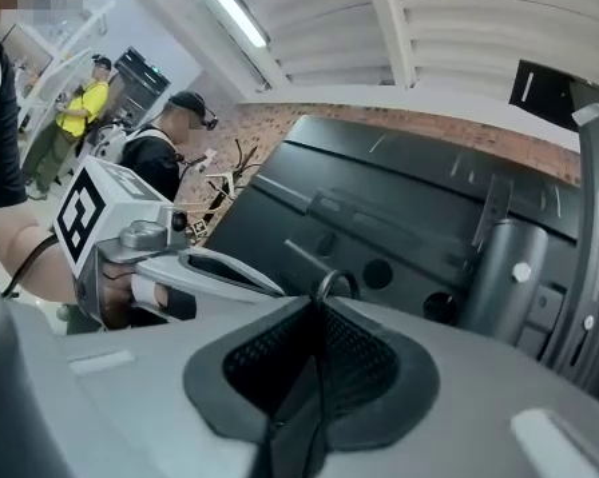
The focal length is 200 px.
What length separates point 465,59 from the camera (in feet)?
2.167

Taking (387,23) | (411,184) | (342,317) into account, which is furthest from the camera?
(387,23)

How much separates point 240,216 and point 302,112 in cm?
144.3

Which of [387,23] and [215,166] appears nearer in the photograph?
[387,23]

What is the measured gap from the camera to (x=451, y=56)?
0.709 meters

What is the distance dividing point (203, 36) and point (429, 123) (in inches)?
89.25

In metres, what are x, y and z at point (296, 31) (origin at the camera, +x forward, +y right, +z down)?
(1.104, -0.082, -1.643)

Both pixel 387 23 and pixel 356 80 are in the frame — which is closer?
pixel 387 23

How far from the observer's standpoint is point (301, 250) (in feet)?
0.766

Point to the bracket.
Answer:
[563,91]

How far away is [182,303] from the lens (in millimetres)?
125

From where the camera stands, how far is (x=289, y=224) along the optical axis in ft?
1.174

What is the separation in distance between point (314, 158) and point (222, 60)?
2.271 m

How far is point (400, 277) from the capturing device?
17.3 cm

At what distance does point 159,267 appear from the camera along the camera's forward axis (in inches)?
5.05

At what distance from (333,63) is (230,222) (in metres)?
1.690

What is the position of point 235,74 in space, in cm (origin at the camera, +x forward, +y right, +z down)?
(176.7, -77.5, -179.8)

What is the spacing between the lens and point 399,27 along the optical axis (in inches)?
26.65
